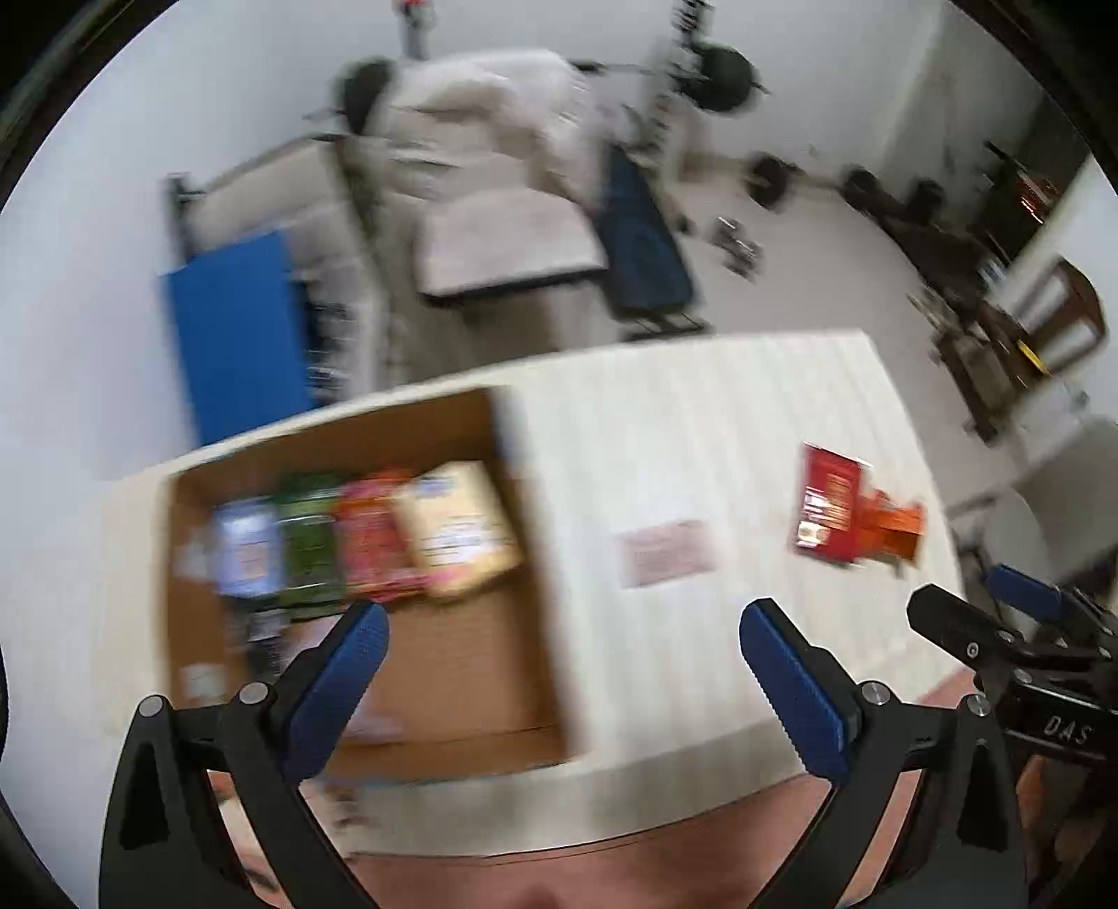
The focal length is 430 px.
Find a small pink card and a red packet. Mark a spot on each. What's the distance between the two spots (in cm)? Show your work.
Small pink card: pixel (664, 553), depth ~ 35.5 cm
Red packet: pixel (829, 504), depth ~ 36.0 cm
Difference in the image plane ~ 17.8 cm
Depth difference = 36.0 - 35.5 = 0.5 cm
Total distance = sqrt(difference in the image plane**2 + depth difference**2) = sqrt(17.8**2 + 0.5**2) = 17.8 cm
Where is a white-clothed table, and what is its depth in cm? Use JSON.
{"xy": [699, 434], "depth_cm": 39.4}
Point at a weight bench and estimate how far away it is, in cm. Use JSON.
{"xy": [643, 245], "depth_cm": 123.9}
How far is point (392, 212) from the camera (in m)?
0.925
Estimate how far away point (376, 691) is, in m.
0.301
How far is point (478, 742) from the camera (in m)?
0.275
